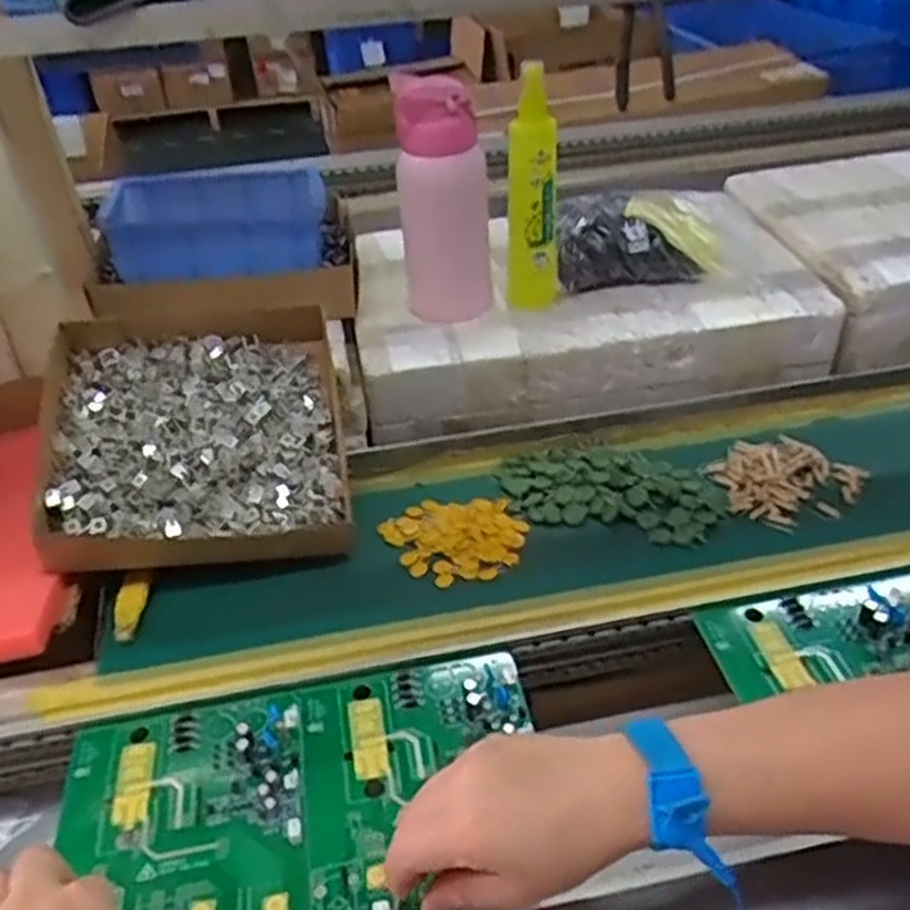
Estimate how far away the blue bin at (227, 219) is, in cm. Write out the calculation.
Edge pixels: (98, 223), (326, 211)
Real span ≈ 21.5 cm
Span in pixels = √((326 − 98)² + (223 − 211)²) = 228 px
Focal length ≈ 860 px
Depth = focal length × real span ÷ span in pixels = 860 × 21.5 ÷ 228 = 81.1 cm
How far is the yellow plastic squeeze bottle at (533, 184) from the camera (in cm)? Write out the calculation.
Edge pixels: (533, 60), (533, 309)
Real span ≈ 21.7 cm
Span in pixels = 309 − 60 = 249 px
Depth = focal length × real span ÷ span in pixels = 860 × 21.7 ÷ 249 = 74.9 cm
